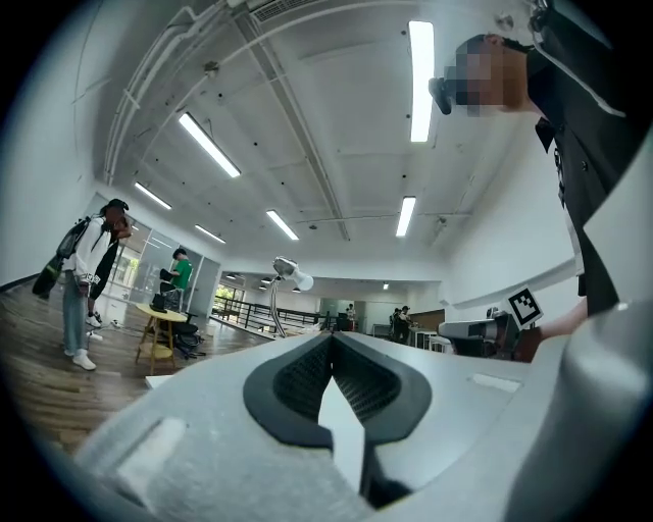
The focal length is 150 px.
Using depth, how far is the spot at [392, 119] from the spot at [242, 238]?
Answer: 6.48 m
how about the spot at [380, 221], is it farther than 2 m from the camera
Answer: yes
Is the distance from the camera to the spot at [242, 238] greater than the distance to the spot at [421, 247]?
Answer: yes
